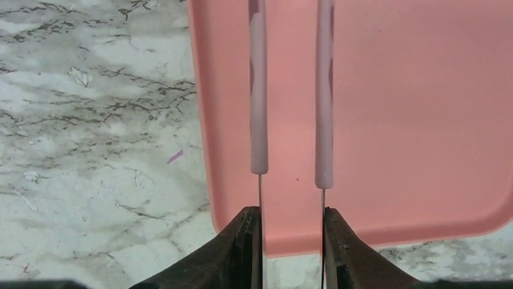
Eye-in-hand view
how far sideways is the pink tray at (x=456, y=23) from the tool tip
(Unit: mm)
Centering the tool tip on the pink tray at (x=456, y=23) calls for a sideways translation of 94 mm to the right.
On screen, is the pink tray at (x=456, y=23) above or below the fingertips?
The pink tray at (x=456, y=23) appears above the fingertips in the 2D image.
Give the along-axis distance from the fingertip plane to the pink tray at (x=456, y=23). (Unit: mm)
Moving straight along its axis, the tool tip reaches the level of the pink tray at (x=456, y=23) after 125 mm.
